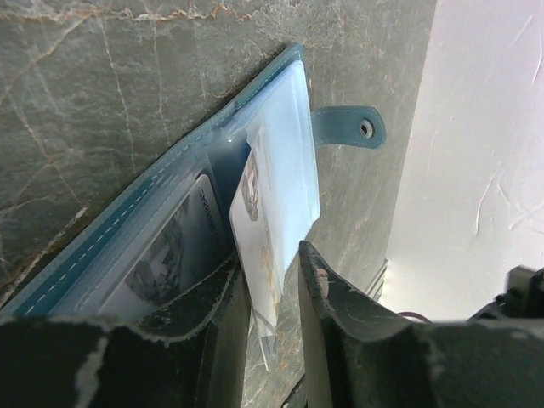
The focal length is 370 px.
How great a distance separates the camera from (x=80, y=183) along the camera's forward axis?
8.8 cm

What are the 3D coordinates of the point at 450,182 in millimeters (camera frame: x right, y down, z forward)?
(306, -37, 621)

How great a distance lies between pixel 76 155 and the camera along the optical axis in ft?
0.280

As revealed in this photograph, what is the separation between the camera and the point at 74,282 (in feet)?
0.272

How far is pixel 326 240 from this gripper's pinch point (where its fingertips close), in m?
0.147

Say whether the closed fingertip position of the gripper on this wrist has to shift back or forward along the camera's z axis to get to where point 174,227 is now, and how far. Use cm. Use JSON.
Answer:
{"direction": "back", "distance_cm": 4.6}

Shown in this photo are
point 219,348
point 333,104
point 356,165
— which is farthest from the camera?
point 356,165

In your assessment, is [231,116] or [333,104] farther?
[333,104]

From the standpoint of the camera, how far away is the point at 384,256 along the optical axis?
24.92 inches

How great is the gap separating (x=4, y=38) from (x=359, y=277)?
43.3cm

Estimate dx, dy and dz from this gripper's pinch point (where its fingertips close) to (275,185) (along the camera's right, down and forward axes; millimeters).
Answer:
(1, -27, 8)

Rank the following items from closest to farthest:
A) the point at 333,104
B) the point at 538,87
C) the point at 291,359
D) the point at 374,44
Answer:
the point at 333,104 → the point at 291,359 → the point at 374,44 → the point at 538,87

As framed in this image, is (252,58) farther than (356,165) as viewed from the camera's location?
No

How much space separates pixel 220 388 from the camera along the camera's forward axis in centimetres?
7.7

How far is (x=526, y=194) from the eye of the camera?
1.882 ft

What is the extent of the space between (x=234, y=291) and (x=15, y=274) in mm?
49

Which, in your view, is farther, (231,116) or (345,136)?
(345,136)

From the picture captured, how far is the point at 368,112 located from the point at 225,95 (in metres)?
0.074

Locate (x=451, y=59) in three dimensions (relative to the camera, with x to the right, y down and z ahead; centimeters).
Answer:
(29.6, -23.7, 59.6)

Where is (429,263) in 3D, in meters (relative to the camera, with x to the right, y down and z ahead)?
(0.285, 0.108, 0.657)

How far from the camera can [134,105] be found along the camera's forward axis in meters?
0.097

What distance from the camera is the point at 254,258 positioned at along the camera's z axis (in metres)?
0.134

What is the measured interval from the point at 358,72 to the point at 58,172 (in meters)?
0.237

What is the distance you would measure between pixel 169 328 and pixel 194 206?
4.6 cm

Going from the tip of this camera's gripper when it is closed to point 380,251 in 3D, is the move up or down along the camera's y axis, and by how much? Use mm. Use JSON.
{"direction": "down", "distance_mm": 55}

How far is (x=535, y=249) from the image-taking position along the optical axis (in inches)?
22.75

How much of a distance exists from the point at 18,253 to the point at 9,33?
4.4 centimetres
